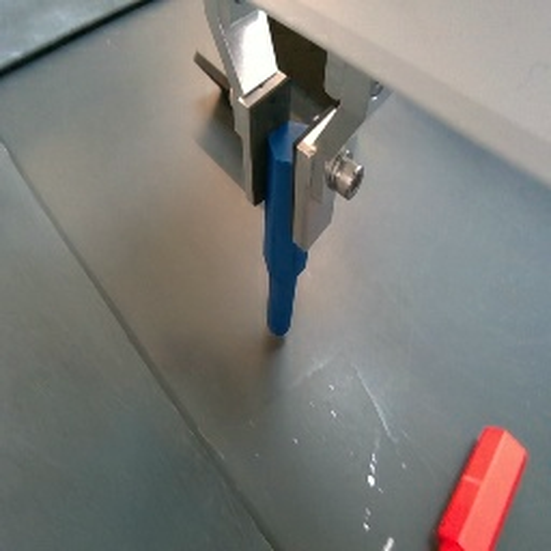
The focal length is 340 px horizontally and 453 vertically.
distant one of pixel (x=506, y=330), pixel (x=237, y=446): pixel (x=506, y=330)
range to pixel (x=461, y=500): 16.9 cm
distance from camera to pixel (x=130, y=362): 18.8 cm
pixel (x=57, y=371) camera depth: 15.8 cm
pixel (x=379, y=343) z distance from camera: 21.9 cm
pixel (x=319, y=362) camera range: 21.2 cm
